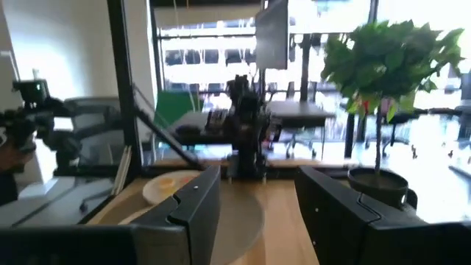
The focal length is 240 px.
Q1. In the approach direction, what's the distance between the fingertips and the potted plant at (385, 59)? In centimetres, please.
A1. 34.1 cm

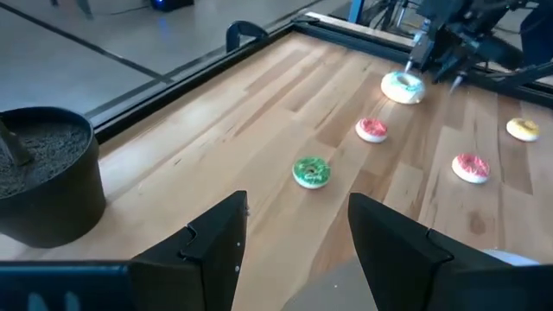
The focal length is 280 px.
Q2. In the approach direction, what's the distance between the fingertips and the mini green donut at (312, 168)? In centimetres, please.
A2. 23.7 cm

